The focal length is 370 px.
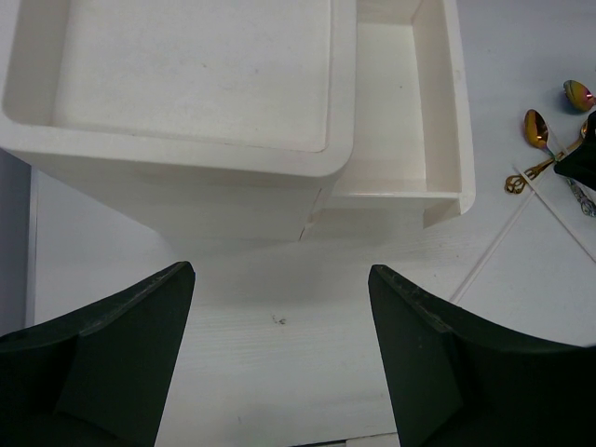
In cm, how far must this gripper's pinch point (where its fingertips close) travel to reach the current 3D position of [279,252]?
29.5

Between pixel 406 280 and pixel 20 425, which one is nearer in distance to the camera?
pixel 20 425

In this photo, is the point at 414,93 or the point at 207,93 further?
the point at 414,93

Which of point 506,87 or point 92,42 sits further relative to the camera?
point 506,87

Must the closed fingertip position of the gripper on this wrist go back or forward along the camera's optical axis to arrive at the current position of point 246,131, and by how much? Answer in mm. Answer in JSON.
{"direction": "forward", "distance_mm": 67}

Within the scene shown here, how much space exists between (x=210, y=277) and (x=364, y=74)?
29.2 cm

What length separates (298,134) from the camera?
0.216 metres

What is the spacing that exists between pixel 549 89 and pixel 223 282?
1.692 ft

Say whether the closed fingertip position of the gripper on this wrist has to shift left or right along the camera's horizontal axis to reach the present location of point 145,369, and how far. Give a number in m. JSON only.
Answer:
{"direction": "left", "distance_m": 0.037}

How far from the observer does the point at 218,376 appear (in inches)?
16.33

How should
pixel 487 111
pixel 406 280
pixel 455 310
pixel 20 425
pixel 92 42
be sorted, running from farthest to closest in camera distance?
pixel 487 111 → pixel 92 42 → pixel 406 280 → pixel 455 310 → pixel 20 425

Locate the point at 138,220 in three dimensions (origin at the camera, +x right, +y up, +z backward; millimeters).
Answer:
(-146, 8, -339)

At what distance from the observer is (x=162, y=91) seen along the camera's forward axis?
0.217 metres

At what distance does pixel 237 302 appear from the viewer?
43.1 centimetres

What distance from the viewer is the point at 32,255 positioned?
432 millimetres

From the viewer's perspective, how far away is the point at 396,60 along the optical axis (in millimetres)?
413

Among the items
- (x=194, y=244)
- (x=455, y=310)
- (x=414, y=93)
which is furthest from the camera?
(x=194, y=244)

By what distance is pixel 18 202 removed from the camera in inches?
17.46

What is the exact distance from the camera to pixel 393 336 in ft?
0.374

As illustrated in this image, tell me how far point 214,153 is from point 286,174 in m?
0.039

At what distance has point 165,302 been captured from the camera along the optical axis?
0.392 ft

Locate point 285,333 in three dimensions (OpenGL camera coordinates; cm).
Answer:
(-1.1, -12.3, -42.8)

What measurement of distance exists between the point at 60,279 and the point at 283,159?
1.213 feet

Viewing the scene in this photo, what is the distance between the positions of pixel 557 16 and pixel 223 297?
2.022 feet

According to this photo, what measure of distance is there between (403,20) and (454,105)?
151 mm

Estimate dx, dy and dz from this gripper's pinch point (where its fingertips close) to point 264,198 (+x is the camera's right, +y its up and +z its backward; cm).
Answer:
(-1.5, 3.8, -9.8)

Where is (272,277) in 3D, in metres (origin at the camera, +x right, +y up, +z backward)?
(-0.026, -0.057, -0.439)
